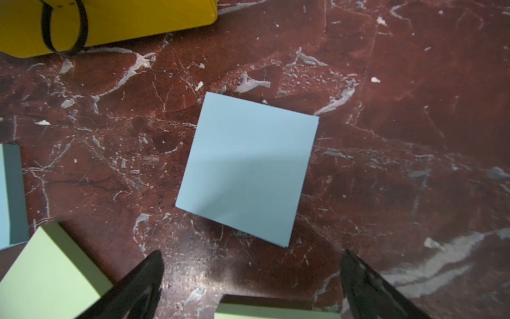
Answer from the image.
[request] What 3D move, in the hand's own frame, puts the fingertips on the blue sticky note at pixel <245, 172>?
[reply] Left by 0.004 meters, up by 0.027 meters and forward by 0.038 meters
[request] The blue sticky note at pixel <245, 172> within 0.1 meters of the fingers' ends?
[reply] Yep
